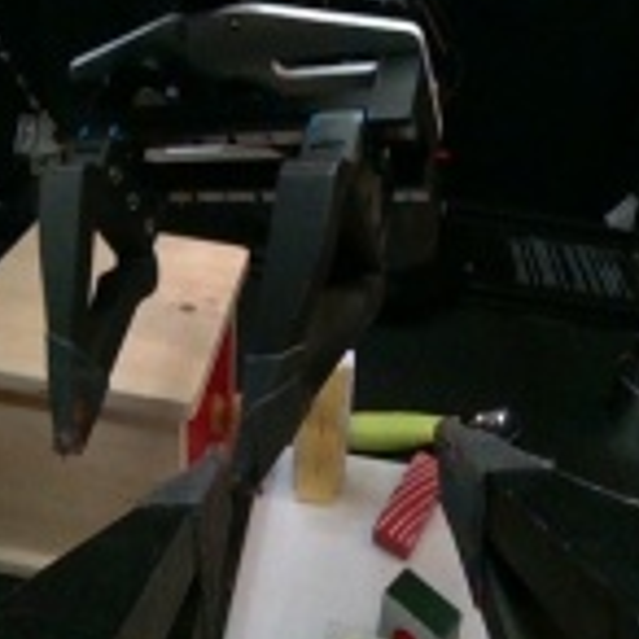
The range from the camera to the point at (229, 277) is 0.405 m.
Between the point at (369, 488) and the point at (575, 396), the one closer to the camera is the point at (369, 488).
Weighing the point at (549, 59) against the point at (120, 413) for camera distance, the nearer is the point at (120, 413).
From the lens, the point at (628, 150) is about 0.796 m away.
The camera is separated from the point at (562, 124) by 0.798 m.
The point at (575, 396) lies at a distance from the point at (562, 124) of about 0.319 m.
